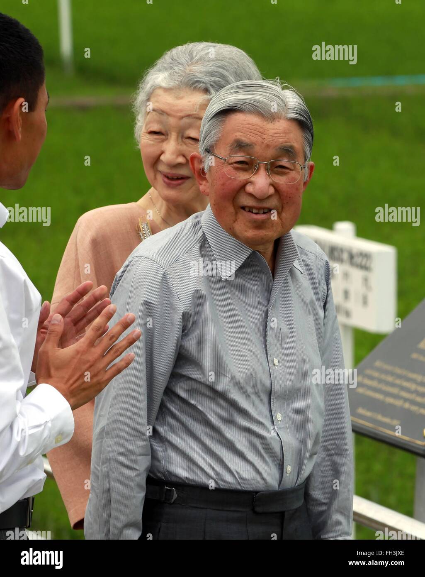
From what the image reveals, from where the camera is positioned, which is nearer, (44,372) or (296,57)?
(44,372)

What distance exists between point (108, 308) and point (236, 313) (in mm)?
380

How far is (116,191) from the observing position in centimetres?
1304

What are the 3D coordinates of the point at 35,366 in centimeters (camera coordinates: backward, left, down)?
(-258, 49, 22)

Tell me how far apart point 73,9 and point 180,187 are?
68.6 ft

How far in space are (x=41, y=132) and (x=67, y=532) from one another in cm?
359

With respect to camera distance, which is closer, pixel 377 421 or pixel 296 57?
pixel 377 421

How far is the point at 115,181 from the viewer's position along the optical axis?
530 inches

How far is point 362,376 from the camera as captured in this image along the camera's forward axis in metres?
3.96

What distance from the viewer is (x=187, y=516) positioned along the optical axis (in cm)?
249

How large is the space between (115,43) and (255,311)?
18.8 m

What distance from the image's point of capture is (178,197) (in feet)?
10.3

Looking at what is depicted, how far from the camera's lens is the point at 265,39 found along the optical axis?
2114cm

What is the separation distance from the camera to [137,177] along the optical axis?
1367cm

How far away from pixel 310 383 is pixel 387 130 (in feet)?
47.0

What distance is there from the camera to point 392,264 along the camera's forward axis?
459 cm

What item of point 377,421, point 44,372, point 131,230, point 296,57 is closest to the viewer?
point 44,372

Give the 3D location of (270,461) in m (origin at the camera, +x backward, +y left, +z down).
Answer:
(-2.51, -0.16, 0.46)

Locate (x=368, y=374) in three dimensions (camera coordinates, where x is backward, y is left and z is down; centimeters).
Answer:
(-395, -66, 36)

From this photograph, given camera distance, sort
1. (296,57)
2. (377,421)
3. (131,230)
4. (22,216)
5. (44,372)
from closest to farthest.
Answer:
(44,372) < (131,230) < (377,421) < (22,216) < (296,57)

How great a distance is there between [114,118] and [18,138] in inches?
555

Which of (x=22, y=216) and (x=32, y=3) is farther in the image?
(x=32, y=3)

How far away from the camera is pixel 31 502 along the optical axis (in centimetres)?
254
